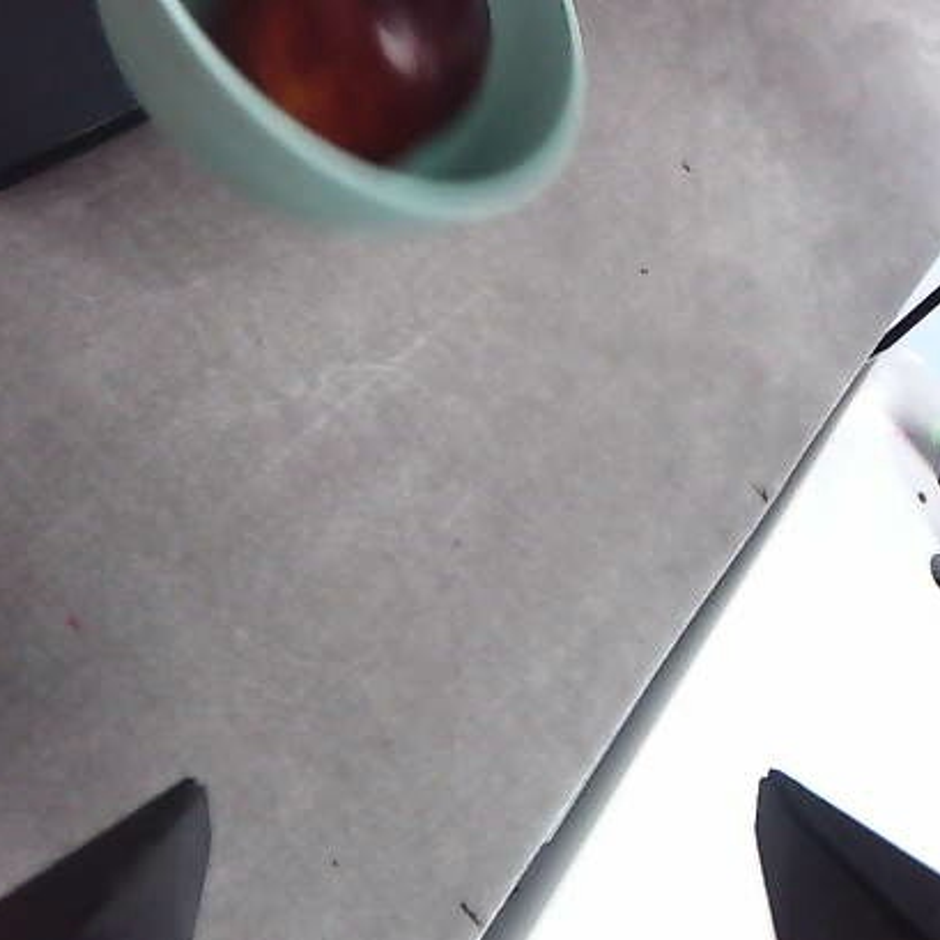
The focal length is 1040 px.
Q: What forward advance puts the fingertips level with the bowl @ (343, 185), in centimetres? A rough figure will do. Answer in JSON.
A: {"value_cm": 15}
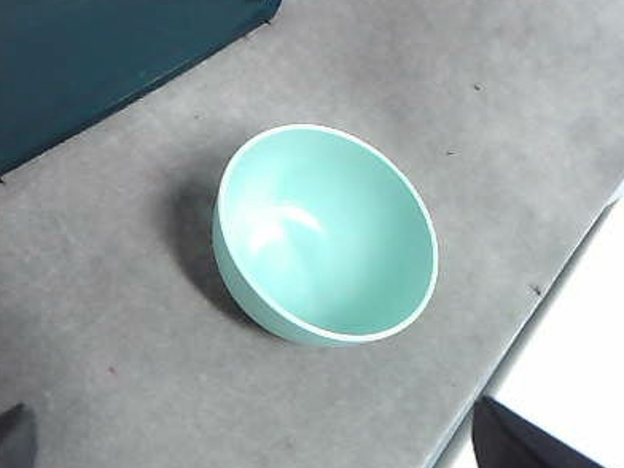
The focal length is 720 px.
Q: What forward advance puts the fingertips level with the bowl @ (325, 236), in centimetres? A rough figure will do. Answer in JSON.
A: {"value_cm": 29}
